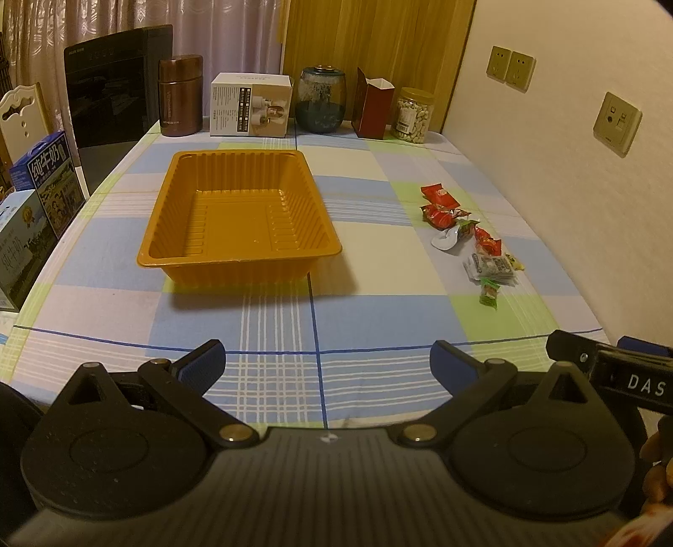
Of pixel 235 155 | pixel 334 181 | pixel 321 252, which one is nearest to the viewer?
pixel 321 252

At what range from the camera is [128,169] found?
51.7cm

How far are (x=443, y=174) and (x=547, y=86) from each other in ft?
1.069

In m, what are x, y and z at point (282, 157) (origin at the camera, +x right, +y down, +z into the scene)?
(-0.074, -0.179, 0.492)

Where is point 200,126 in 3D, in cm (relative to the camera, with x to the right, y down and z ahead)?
(-31.1, -34.6, 67.7)

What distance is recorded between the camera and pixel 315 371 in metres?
0.288

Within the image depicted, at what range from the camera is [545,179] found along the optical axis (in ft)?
1.650

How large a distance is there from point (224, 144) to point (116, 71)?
51.3 centimetres

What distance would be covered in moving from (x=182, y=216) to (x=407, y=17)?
2.484ft

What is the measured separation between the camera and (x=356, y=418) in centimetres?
25.6

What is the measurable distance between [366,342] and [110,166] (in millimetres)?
1042

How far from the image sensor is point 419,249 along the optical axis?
444mm

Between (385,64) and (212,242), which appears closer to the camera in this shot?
(212,242)

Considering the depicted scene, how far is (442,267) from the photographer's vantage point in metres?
0.421

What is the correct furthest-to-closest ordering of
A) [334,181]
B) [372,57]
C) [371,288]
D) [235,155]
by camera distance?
[372,57]
[334,181]
[235,155]
[371,288]

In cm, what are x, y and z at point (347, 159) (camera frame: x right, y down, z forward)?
(4.3, -22.5, 63.7)

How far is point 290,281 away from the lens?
0.368m

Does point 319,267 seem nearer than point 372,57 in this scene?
Yes

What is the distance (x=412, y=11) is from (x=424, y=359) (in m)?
0.845

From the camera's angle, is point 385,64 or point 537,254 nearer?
point 537,254

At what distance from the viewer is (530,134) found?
20.72 inches

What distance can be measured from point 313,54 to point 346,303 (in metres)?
0.681

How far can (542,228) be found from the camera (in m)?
0.525
